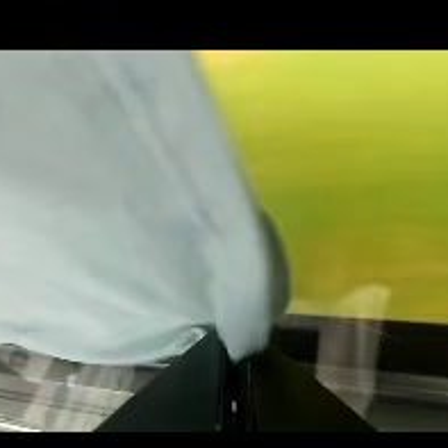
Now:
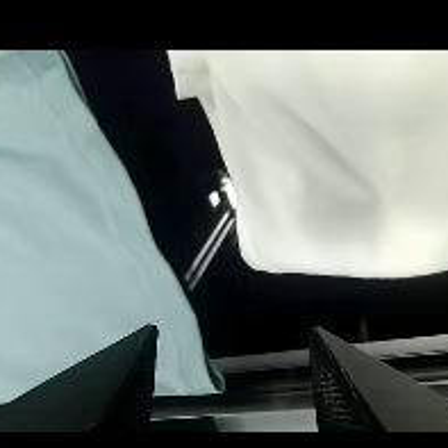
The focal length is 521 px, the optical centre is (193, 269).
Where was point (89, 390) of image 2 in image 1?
on the gripper
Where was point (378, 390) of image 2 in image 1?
on the gripper
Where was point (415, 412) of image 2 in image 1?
on the gripper
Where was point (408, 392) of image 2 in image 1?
on the gripper
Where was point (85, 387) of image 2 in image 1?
on the gripper
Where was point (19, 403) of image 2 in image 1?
on the gripper
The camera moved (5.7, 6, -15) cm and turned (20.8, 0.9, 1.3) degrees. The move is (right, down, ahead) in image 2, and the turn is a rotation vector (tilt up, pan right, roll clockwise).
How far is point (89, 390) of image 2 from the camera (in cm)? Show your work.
Same point in image 1: it moves with the camera, so can't triangulate
Depth by eye ≈ 12.3 cm
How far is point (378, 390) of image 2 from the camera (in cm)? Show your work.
Same point in image 1: it moves with the camera, so can't triangulate
Depth by eye ≈ 12.7 cm
